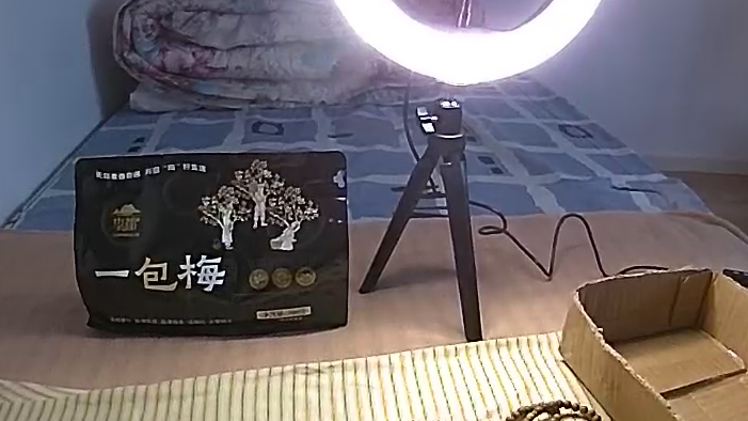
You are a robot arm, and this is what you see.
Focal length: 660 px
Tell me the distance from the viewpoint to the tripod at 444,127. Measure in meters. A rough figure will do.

Roughly 0.54 m.

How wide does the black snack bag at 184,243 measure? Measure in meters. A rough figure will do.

Maybe 0.15 m.

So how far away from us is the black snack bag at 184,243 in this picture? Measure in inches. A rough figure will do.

21 in, roughly.

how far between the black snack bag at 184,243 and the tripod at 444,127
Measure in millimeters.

roughly 238 mm

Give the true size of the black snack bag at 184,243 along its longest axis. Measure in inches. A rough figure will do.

Approximately 9 in.

